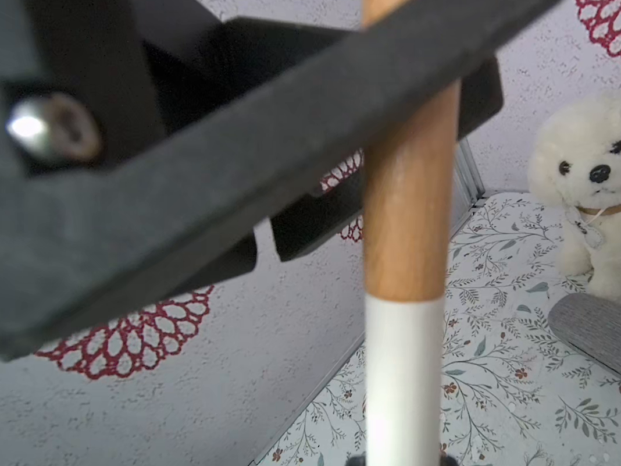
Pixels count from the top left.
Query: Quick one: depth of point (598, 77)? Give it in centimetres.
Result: Approximately 49.6 cm.
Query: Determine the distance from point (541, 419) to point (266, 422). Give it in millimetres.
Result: Approximately 450 mm.
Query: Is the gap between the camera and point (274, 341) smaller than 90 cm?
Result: Yes.
